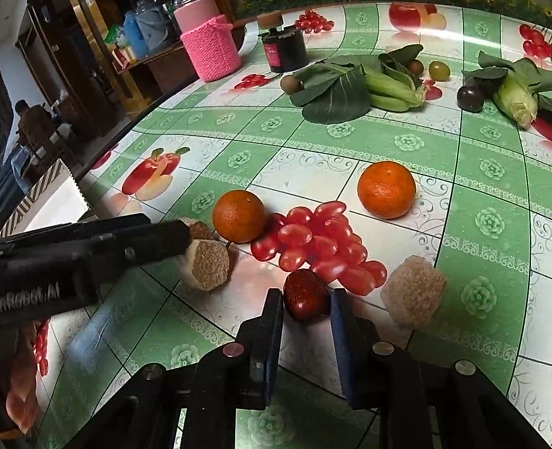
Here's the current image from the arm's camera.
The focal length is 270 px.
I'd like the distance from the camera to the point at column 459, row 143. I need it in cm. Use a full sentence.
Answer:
The estimated depth of the point at column 459, row 143 from the camera is 16.7 centimetres.
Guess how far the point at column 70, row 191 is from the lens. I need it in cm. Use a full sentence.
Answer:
Relative to the camera, the point at column 70, row 191 sits at a depth of 30.1 centimetres.
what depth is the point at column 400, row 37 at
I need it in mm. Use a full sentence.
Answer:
The estimated depth of the point at column 400, row 37 from the camera is 306 millimetres.
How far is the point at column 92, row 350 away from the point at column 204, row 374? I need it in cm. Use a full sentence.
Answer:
In the real scene, the point at column 92, row 350 and the point at column 204, row 374 are separated by 14.7 centimetres, point to point.
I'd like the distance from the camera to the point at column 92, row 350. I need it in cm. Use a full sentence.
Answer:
The camera sees the point at column 92, row 350 at a depth of 14.8 centimetres.
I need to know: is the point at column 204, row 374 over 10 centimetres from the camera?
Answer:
no
